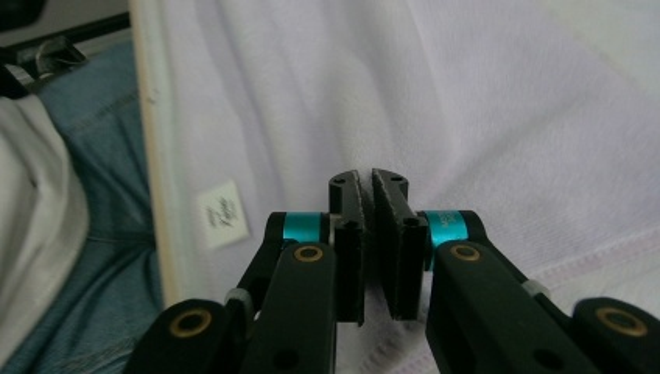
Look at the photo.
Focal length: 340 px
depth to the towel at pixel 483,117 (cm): 16.8
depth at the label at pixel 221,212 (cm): 15.8
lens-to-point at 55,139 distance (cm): 30.1
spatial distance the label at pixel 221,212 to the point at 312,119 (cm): 6.6
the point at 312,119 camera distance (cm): 17.8
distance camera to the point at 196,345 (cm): 5.0
